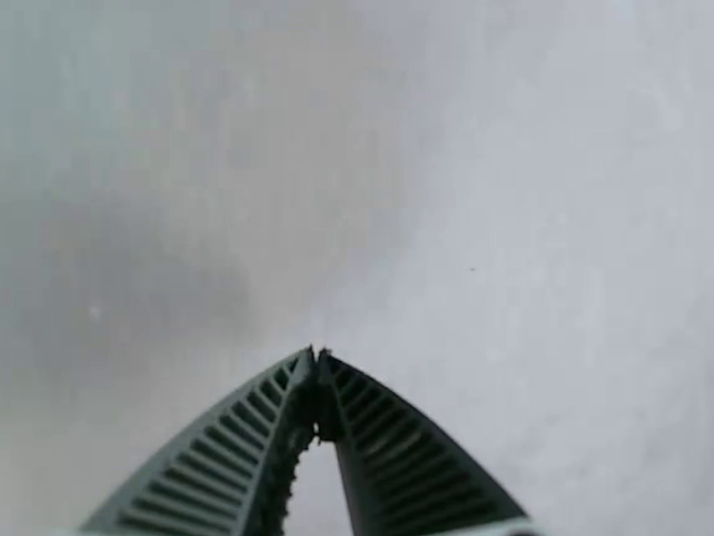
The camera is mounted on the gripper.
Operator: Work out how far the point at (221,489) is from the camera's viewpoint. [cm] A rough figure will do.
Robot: Roughly 9 cm.
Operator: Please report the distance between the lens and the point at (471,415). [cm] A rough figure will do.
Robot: The depth is 14 cm.
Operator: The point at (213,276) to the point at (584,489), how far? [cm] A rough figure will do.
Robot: That's roughly 11 cm.
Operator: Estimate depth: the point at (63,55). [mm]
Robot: 118 mm.
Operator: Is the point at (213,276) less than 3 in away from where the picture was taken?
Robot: No
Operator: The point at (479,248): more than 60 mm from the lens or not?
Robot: Yes
